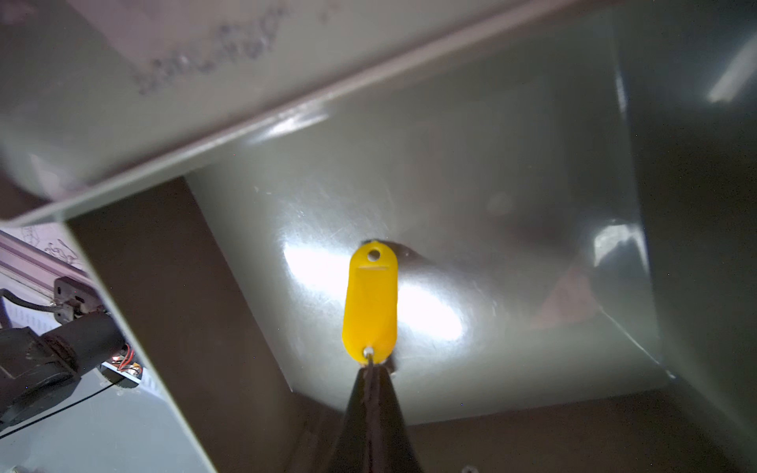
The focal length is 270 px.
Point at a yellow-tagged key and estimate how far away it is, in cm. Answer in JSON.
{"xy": [369, 330], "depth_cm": 10.5}
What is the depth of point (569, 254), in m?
0.114
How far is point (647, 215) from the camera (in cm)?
10.4
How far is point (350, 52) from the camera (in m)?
0.058
